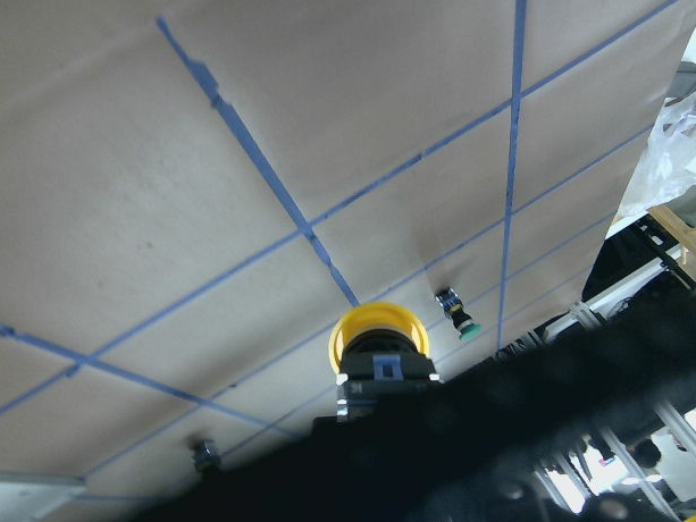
Prompt: Find the distance between the spot at (464,302) and the camera. In centimetres, please.
Response: It's 90.8 centimeters away.

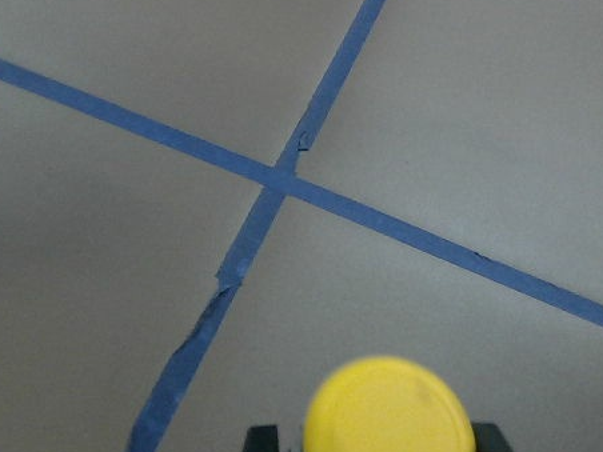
Prompt: Find the distance between the spot at (328,27) and the camera. In centimetres, please.
Response: It's 31.2 centimeters away.

